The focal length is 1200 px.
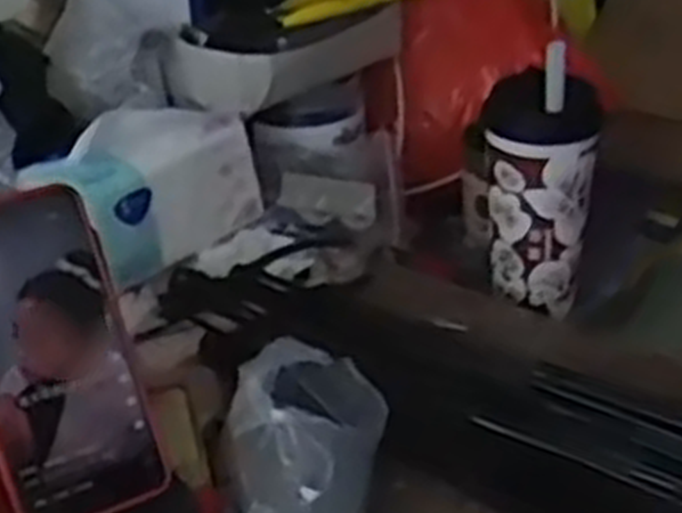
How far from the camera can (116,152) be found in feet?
2.72

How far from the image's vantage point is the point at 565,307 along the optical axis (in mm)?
934

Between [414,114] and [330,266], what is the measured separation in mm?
195

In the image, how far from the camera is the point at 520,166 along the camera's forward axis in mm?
856

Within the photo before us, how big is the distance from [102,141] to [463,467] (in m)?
0.33

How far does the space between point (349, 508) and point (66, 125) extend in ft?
1.21

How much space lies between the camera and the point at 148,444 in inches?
24.11

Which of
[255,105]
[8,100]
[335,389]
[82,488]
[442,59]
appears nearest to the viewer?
[82,488]

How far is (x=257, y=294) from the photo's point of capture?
823 mm

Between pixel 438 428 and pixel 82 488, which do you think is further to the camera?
pixel 438 428

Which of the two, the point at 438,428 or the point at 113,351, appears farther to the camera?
the point at 438,428

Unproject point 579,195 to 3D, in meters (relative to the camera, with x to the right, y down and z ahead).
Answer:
(0.175, -0.045, 0.879)

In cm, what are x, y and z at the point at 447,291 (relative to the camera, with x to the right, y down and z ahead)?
(7.8, 2.5, 87.2)

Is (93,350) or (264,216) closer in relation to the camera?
(93,350)

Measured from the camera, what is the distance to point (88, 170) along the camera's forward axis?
83.6 centimetres

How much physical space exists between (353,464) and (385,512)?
37 mm

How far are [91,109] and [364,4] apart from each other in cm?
23.2

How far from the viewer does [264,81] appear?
36.57 inches

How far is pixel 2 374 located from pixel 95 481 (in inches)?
2.74

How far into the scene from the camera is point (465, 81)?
105.5cm

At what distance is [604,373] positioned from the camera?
0.76 metres

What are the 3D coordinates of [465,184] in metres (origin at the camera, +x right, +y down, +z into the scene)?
(0.107, -0.062, 1.032)

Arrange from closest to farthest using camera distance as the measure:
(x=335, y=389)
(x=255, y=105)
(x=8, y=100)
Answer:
(x=335, y=389) → (x=8, y=100) → (x=255, y=105)
